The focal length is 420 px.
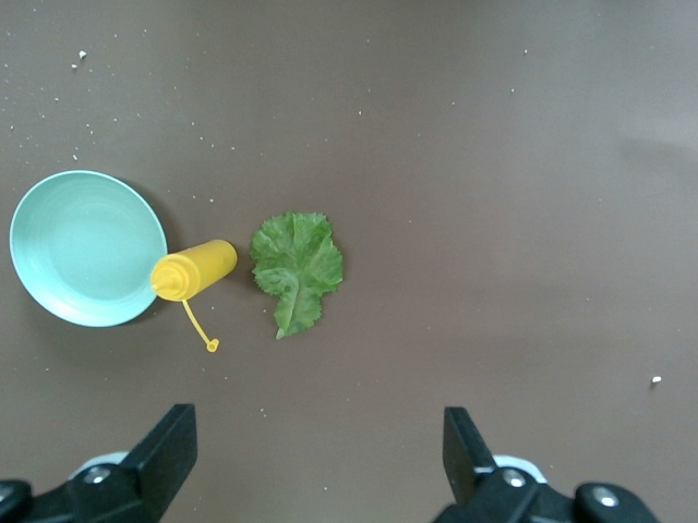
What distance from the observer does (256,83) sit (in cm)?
50.9

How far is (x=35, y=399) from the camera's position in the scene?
0.59 m

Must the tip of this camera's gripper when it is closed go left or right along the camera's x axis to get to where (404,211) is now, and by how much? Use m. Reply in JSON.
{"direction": "right", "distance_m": 0.077}

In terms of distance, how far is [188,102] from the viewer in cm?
51.4

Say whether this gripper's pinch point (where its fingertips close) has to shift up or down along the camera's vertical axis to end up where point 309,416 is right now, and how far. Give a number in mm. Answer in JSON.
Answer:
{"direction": "down", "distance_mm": 155}

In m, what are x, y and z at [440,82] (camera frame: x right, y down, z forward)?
(0.106, -0.219, 0.507)

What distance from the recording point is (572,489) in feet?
1.99

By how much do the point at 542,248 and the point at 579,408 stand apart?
0.772 feet

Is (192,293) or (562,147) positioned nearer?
(192,293)

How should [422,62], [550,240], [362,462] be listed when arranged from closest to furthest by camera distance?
[422,62]
[550,240]
[362,462]

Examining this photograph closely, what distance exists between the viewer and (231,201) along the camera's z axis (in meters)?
0.54

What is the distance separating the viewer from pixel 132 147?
0.52 metres

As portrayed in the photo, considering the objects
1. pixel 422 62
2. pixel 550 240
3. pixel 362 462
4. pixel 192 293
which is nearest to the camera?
pixel 192 293

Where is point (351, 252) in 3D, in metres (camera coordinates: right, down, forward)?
(0.000, -0.015, 0.547)

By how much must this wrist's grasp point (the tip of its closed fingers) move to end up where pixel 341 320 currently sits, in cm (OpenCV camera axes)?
(-0.3, 1.7, 40.0)

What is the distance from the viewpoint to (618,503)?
9.2cm

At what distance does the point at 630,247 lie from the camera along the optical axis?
1.777 feet

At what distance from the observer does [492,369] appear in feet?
1.89

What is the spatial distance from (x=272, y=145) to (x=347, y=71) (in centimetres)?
12.7

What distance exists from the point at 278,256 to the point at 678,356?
555 millimetres

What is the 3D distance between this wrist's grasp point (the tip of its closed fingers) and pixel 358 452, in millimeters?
485

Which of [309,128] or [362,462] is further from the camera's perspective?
[362,462]

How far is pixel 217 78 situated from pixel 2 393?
0.53m

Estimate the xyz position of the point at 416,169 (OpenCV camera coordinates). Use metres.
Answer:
(0.080, -0.117, 0.526)

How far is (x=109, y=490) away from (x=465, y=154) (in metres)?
0.50

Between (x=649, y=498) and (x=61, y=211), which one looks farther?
(x=649, y=498)

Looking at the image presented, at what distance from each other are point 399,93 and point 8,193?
514mm
